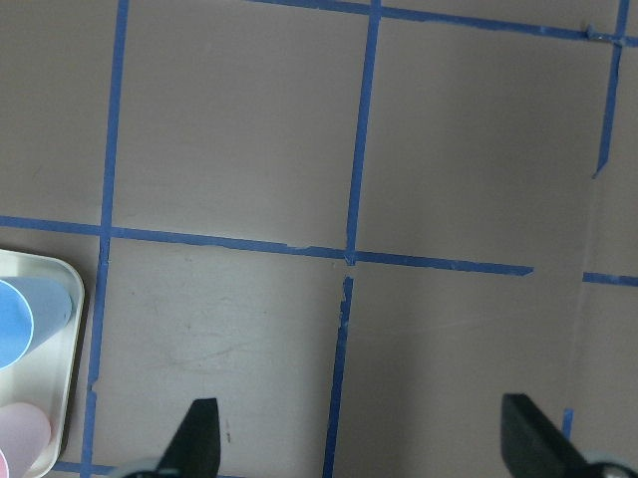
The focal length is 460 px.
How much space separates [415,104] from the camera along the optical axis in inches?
17.86

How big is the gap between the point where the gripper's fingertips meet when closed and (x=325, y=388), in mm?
318

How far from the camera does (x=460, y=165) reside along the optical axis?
1.503 feet

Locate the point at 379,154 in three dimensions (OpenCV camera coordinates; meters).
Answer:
(0.057, -0.085, 0.455)

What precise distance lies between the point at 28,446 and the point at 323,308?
0.29m

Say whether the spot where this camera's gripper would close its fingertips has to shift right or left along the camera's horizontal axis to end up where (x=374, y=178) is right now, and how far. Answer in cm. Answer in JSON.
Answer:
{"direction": "right", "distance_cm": 3.9}

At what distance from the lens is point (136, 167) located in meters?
0.45

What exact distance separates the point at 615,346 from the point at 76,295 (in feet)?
1.78

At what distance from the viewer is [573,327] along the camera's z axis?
47.1 cm

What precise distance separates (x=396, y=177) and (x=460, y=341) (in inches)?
6.97

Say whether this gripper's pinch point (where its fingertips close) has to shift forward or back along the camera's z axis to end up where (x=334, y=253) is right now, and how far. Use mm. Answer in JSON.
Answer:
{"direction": "forward", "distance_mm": 298}

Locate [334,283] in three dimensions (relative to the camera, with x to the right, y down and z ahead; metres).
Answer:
(0.013, 0.042, 0.460)

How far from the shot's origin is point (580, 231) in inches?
18.34

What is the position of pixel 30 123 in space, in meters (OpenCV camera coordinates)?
(-0.279, -0.112, 0.442)

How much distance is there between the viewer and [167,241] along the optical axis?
1.483ft

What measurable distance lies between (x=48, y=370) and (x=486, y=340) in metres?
0.43

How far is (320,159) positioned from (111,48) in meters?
0.23

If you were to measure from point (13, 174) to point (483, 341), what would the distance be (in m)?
0.49

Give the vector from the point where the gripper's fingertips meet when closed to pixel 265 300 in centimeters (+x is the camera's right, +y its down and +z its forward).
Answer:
(-6.8, 0.1, 29.8)

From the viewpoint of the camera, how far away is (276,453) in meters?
0.47

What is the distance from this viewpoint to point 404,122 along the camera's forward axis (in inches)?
17.88

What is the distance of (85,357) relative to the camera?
0.46 meters
